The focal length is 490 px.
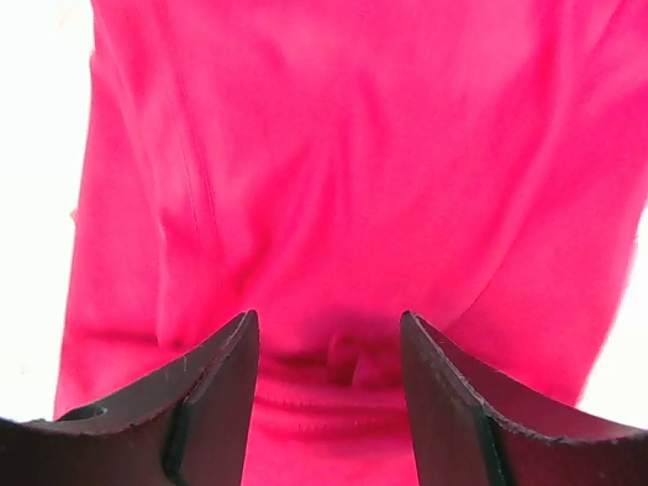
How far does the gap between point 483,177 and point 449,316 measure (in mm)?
51

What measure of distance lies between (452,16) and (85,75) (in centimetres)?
15.0

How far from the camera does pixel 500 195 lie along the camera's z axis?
0.167 meters

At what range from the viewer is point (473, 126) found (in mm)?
168

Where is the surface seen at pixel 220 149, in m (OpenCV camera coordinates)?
(-0.039, -0.035, 0.186)

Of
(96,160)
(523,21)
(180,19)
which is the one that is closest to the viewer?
(523,21)

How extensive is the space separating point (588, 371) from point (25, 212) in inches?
9.80

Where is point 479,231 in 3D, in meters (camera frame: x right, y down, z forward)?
(0.054, -0.004, 0.170)

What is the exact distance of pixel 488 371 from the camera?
9.5cm

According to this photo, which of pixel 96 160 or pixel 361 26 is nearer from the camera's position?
pixel 361 26

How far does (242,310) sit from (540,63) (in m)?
0.137

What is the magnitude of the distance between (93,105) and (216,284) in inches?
3.66

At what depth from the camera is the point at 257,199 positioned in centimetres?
18.5

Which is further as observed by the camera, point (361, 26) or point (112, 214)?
point (112, 214)

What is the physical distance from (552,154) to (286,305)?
0.352ft

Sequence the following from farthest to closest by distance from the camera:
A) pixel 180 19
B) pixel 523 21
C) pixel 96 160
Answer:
pixel 96 160 > pixel 180 19 > pixel 523 21

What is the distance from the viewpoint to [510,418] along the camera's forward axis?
0.068 metres

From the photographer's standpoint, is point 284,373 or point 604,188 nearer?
point 604,188

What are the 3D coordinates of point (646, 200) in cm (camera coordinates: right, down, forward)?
(11.4, -1.5, 17.0)

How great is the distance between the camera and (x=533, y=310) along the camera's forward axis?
17.3 centimetres

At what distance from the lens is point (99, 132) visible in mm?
207

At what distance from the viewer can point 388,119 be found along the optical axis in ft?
0.571

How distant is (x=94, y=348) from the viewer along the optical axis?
21.6 centimetres
